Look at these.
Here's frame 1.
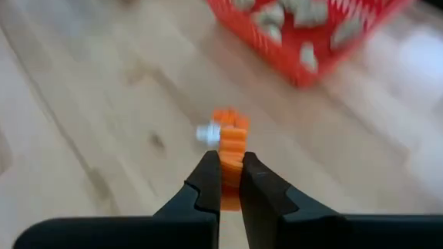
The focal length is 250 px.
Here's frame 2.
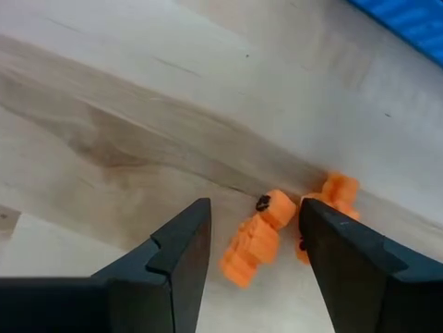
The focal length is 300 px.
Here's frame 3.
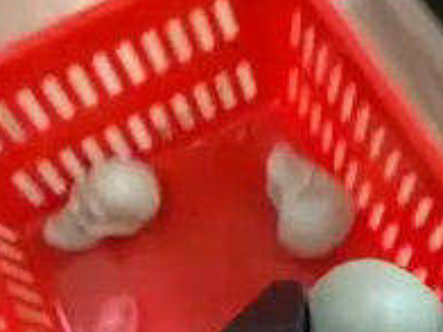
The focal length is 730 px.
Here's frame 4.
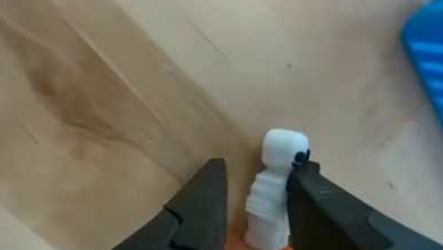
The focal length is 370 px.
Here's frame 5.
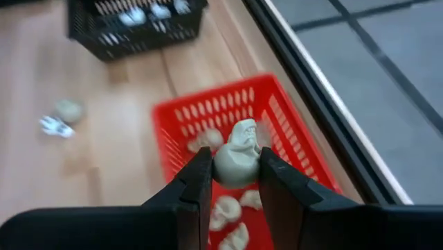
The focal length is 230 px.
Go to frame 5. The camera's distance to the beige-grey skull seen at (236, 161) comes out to 3.8in.
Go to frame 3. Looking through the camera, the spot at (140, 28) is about 7.7in away.
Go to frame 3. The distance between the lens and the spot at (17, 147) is 8.1in.
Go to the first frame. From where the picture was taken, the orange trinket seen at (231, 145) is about 4.3in away.
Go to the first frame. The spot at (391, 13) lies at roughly 7.3in from the camera.
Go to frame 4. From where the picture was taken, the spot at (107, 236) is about 3.8in away.
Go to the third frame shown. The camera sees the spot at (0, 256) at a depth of 8.0in.
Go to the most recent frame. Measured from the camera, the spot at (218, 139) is 8.6in away.
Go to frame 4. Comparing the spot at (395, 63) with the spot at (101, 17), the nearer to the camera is the spot at (101, 17).
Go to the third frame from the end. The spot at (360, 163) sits 7.6in from the camera.
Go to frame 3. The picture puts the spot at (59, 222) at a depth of 8.5in.
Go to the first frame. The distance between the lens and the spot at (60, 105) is 10.6in.
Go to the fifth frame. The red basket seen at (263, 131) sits 8.7in from the camera.
